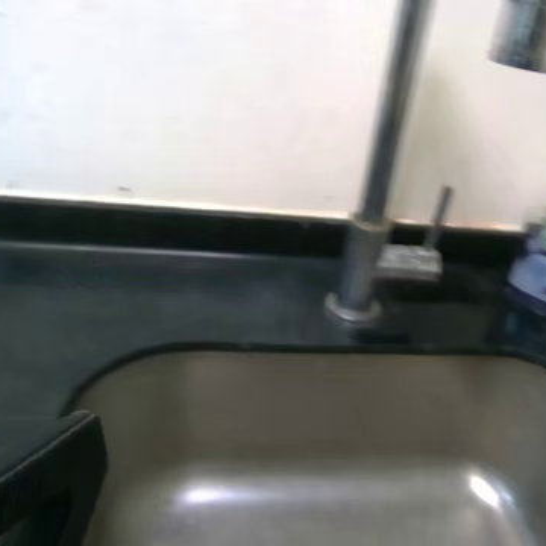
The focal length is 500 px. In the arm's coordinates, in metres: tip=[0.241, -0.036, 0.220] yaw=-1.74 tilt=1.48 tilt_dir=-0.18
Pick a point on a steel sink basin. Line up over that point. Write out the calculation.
Steel sink basin: at (291, 449)
Spot straight below the gripper: below the image
Gap right in the image: about -0.022 m
Gap up in the image: about 0.255 m
Image right, in the arm's axes = (cos(yaw), sin(yaw)) = (cos(-1.74), sin(-1.74)) = (-0.168, -0.986)
Image up, in the arm's axes = (-sin(yaw), cos(yaw)) = (0.986, -0.168)
Move = gap right * image right + gap up * image up = -0.022 * (-0.168, -0.986) + 0.255 * (0.986, -0.168) = (0.255, -0.021) m
Target = tip + move = (0.241, -0.036) + (0.255, -0.021) = (0.496, -0.057) m
Distance to move = sqrt(0.255^2 + (-0.021)^2) = 0.256 m
Lined up already (within 0.02 m)? 0.256 >= 0.02, so no
